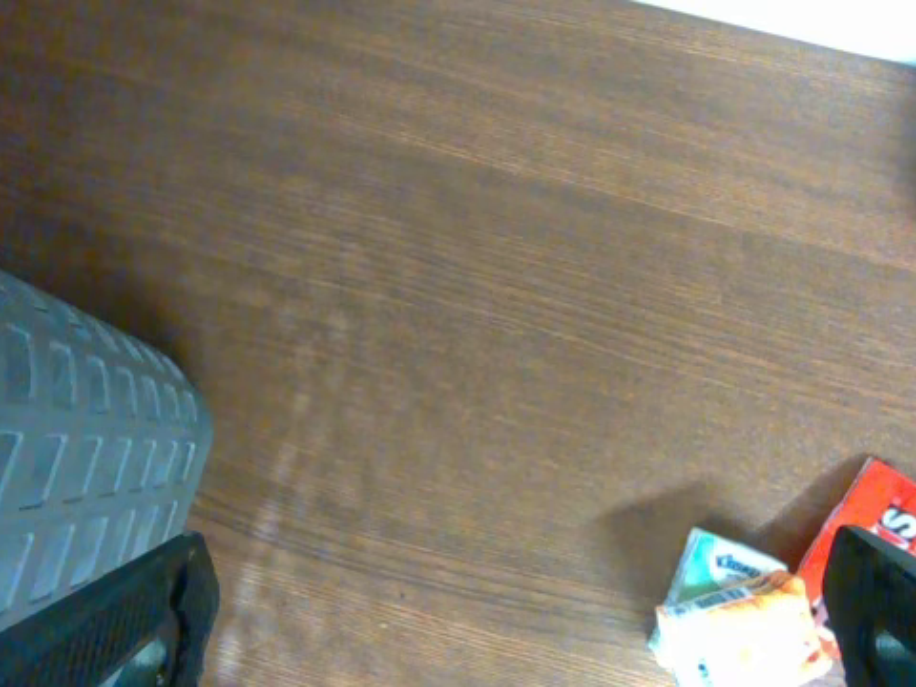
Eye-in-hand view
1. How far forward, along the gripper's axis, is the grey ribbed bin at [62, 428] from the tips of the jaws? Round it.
12 cm
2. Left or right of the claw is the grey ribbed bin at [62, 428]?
left
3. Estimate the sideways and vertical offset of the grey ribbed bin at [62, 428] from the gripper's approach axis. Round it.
left 17 cm / down 5 cm
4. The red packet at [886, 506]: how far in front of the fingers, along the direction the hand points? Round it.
22 cm
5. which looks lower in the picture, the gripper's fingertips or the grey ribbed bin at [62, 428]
the gripper's fingertips
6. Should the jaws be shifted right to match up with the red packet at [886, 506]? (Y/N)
Y
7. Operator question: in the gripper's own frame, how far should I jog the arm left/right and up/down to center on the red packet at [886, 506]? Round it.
right 21 cm / down 18 cm
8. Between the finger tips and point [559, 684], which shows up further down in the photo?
point [559, 684]
